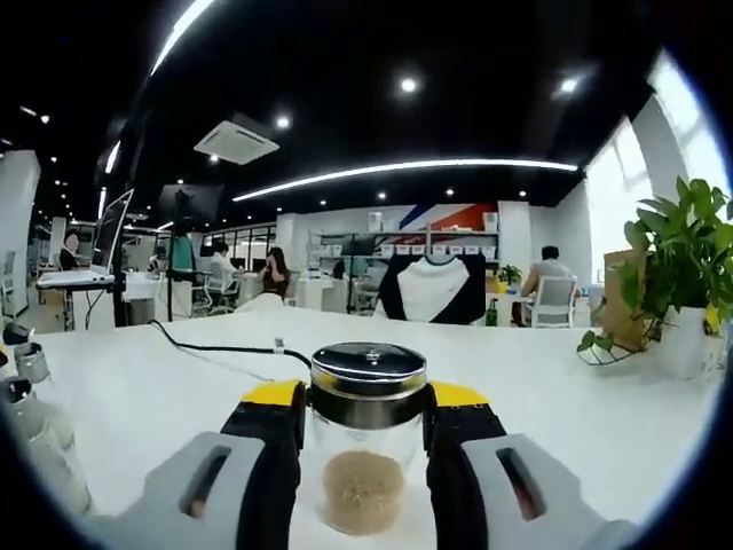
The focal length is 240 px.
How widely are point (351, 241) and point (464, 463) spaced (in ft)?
12.274

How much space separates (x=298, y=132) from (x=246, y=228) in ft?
10.715

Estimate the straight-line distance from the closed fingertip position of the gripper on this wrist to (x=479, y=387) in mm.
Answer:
258

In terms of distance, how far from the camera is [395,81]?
6.389ft

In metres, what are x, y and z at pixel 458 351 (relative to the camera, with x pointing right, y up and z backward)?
(0.204, -0.165, -0.479)

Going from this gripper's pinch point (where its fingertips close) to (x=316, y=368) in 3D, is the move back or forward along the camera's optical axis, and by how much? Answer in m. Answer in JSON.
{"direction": "back", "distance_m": 0.032}

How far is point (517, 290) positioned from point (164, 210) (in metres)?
3.444

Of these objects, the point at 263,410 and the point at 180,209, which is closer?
the point at 263,410

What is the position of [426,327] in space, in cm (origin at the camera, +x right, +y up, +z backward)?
(19.5, -16.4, -73.0)

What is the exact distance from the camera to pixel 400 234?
16.425 ft

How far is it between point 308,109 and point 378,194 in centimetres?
295.2

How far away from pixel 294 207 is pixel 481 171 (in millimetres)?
4280

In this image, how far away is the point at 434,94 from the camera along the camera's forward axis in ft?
6.814

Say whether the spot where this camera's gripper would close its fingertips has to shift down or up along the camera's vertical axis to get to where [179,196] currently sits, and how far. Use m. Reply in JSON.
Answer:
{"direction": "up", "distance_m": 0.662}

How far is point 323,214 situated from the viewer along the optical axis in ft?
17.696

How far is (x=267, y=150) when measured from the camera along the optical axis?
2765 mm

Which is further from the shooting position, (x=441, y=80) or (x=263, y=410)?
(x=441, y=80)

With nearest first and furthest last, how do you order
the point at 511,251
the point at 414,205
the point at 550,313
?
the point at 550,313 → the point at 511,251 → the point at 414,205

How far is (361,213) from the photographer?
5333 millimetres

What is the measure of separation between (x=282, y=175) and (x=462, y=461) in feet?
16.107

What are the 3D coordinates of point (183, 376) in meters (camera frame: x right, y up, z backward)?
(-0.263, -0.148, -0.256)

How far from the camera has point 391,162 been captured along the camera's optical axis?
12.471 ft

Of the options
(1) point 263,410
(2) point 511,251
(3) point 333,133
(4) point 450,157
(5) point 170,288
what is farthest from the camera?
(2) point 511,251

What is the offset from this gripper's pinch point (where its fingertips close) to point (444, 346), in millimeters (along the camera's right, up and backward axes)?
(174, -110, -393)

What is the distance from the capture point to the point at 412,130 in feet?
9.359

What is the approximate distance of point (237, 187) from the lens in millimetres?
4461
